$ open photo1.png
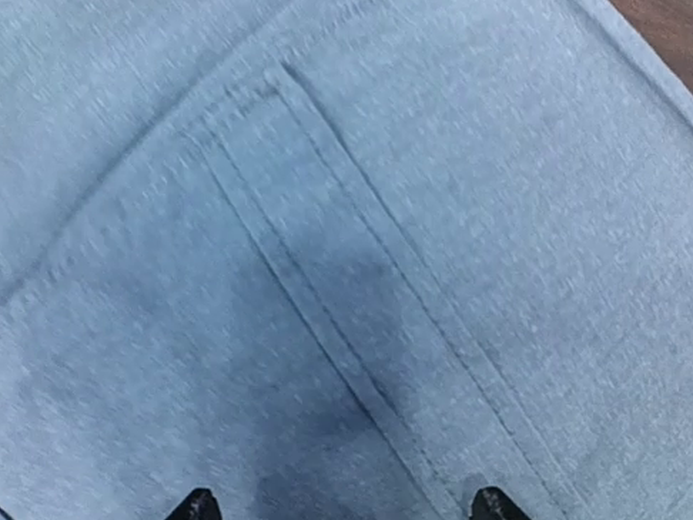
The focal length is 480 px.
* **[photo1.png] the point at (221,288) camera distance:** 12 centimetres
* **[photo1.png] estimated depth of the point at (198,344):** 12 centimetres
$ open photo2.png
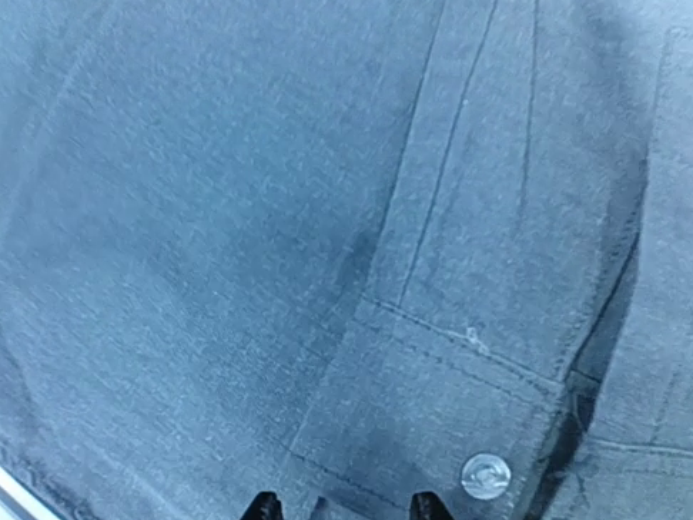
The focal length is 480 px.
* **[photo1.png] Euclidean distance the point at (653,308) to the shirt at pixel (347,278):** 9 centimetres
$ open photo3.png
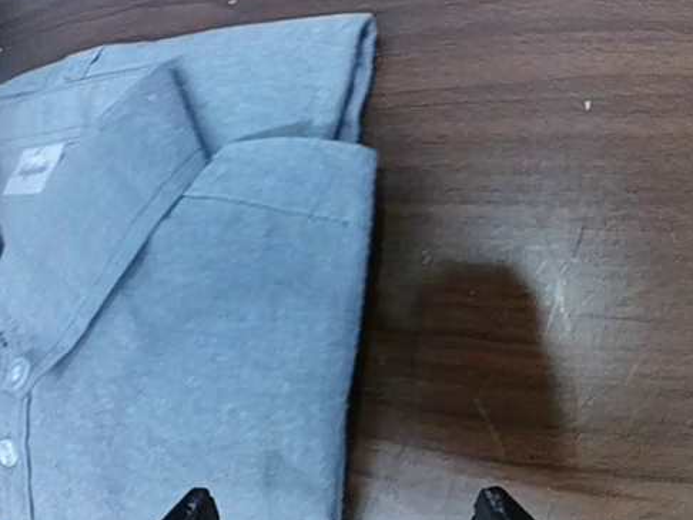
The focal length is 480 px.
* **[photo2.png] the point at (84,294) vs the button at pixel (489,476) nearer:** the button at pixel (489,476)
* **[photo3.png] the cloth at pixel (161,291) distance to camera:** 14 centimetres
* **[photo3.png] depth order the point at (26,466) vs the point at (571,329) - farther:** the point at (26,466)
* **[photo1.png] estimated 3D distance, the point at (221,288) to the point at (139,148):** 5 centimetres
